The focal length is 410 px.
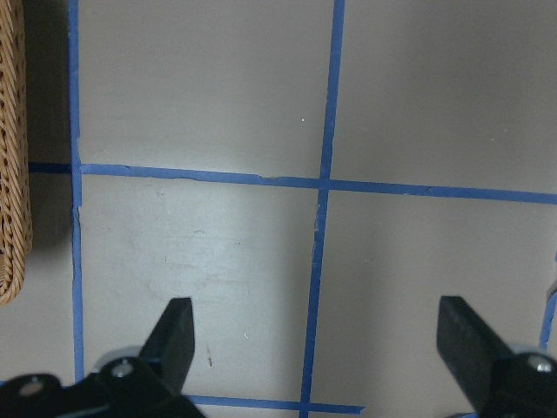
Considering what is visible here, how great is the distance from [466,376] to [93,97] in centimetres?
37.8

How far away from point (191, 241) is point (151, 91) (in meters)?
0.146

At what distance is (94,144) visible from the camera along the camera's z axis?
0.385 metres

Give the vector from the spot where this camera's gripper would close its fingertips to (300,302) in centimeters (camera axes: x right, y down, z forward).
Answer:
(0.4, 5.7, 25.3)

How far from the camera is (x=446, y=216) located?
1.299 ft

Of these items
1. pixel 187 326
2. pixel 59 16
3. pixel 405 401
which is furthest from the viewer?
pixel 405 401

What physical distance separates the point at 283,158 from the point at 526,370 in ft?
1.014

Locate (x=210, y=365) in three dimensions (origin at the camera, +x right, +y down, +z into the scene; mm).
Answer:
(-79, 165, 425)

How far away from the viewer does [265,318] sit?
16.36 inches

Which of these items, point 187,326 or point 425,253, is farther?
point 425,253

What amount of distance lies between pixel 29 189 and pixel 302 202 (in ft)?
0.849

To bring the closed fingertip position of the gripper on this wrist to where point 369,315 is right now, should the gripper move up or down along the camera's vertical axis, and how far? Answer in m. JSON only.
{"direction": "down", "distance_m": 0.071}

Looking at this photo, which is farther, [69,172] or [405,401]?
[405,401]

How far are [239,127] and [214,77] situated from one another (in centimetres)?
5.0

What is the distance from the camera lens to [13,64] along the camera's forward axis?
1.042 feet

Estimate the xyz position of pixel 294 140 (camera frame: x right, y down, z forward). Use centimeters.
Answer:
(0.9, -6.3, 38.4)

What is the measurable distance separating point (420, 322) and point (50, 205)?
38.6 centimetres

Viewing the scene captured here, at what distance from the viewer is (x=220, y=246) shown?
402 mm

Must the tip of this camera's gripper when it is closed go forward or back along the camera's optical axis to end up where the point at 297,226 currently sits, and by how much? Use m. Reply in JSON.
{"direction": "forward", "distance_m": 0.239}

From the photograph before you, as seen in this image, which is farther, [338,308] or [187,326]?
[338,308]

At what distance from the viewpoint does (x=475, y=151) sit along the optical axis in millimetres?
385

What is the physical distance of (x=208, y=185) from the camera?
15.42 inches

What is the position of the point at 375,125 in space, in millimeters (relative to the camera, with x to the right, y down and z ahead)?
(84, -77, 381)

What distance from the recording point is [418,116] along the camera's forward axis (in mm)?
380

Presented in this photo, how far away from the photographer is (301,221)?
0.398 metres

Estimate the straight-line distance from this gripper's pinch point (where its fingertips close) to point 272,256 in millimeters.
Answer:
246

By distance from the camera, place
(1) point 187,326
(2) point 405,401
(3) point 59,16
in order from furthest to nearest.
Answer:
(2) point 405,401 > (3) point 59,16 > (1) point 187,326
